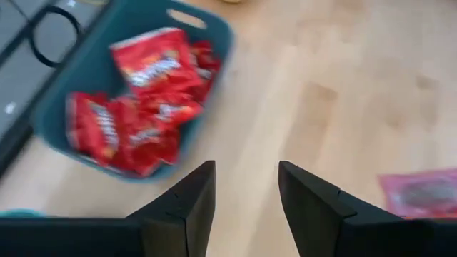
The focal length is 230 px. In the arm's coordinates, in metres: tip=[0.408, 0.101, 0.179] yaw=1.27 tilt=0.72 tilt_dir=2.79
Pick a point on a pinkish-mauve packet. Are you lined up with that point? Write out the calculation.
Pinkish-mauve packet: at (421, 193)
Going straight down, the gripper lands at: (233, 202)
Error right in the image ~ 0.235 m
Error up in the image ~ 0.010 m
Image right, in the arm's axes = (cos(yaw), sin(yaw)) = (cos(1.27), sin(1.27)) = (0.296, 0.955)
Image up, in the arm's axes = (-sin(yaw), cos(yaw)) = (-0.955, 0.296)
Move = error right * image right + error up * image up = 0.235 * (0.296, 0.955) + 0.010 * (-0.955, 0.296) = (0.060, 0.227) m
Goal = tip + move = (0.408, 0.101) + (0.060, 0.227) = (0.468, 0.328) m
Length of the move = sqrt(0.060**2 + 0.227**2) = 0.235 m
Lined up (within 0.02 m)? 0.235 >= 0.02, so no
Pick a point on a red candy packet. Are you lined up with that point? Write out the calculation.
Red candy packet: at (151, 56)
Going straight down, the gripper lands at: (233, 202)
Error right in the image ~ -0.097 m
Error up in the image ~ 0.157 m
Image right, in the arm's axes = (cos(yaw), sin(yaw)) = (cos(1.27), sin(1.27)) = (0.296, 0.955)
Image up, in the arm's axes = (-sin(yaw), cos(yaw)) = (-0.955, 0.296)
Move = error right * image right + error up * image up = -0.097 * (0.296, 0.955) + 0.157 * (-0.955, 0.296) = (-0.179, -0.046) m
Goal = tip + move = (0.408, 0.101) + (-0.179, -0.046) = (0.229, 0.055) m
Length of the move = sqrt((-0.179)**2 + (-0.046)**2) = 0.185 m
Lined up (within 0.02 m)? 0.185 >= 0.02, so no
